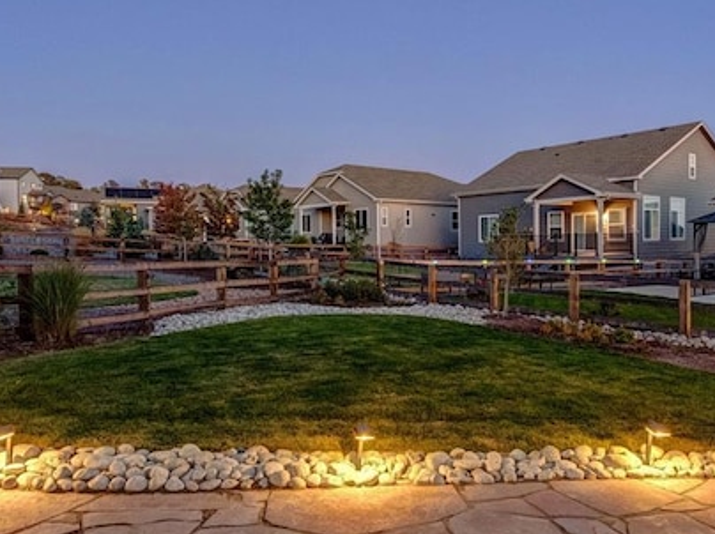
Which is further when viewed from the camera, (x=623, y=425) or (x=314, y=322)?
(x=314, y=322)

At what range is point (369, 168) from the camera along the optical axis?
3407 cm

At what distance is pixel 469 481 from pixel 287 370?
301 centimetres

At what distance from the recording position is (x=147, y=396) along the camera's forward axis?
5328mm

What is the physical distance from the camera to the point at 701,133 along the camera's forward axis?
24452mm

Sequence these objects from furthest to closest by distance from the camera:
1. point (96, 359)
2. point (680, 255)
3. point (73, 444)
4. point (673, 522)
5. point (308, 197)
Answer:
point (308, 197)
point (680, 255)
point (96, 359)
point (73, 444)
point (673, 522)

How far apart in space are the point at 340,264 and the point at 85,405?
1091cm

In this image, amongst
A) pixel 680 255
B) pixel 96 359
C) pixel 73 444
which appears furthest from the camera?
pixel 680 255

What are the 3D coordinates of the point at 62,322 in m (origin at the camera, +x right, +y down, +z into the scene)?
(-3.83, 0.72, 7.75)

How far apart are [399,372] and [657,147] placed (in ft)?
73.3

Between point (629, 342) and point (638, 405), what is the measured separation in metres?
2.99

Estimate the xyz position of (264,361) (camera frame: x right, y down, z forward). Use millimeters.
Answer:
(-1053, 1088, 6669)

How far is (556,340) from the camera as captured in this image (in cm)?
833

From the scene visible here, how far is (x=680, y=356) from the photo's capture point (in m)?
7.28

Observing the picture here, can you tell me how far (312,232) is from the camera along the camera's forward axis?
36492mm

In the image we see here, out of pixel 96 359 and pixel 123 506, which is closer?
pixel 123 506

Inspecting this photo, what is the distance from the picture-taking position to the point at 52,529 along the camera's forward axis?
122 inches

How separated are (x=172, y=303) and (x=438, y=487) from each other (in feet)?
32.0

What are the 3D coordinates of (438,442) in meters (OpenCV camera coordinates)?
(0.61, 1.32, 4.25)

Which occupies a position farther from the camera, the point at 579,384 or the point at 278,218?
the point at 278,218

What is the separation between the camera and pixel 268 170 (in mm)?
24522

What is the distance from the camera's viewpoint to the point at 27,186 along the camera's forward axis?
6922cm

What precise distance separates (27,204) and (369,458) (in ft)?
233
